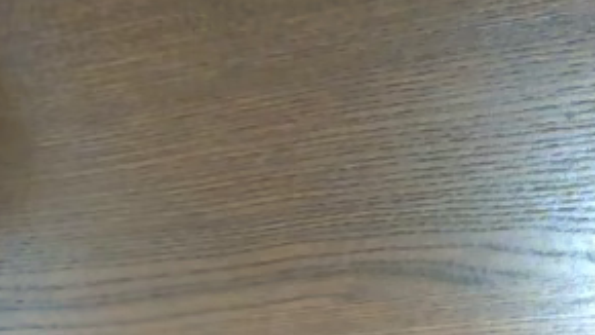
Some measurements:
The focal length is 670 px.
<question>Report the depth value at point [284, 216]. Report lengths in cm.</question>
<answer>About 23.0 centimetres.</answer>
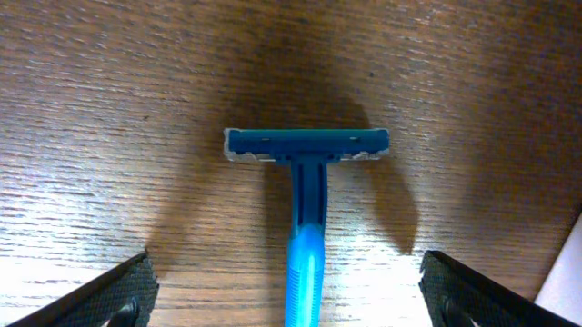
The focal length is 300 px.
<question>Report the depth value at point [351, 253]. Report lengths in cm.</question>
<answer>About 10.2 centimetres.</answer>
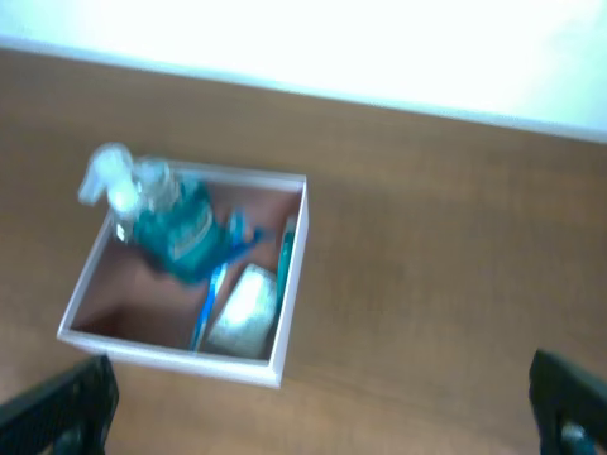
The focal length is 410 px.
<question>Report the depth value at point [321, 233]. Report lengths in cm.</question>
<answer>About 50.3 centimetres.</answer>
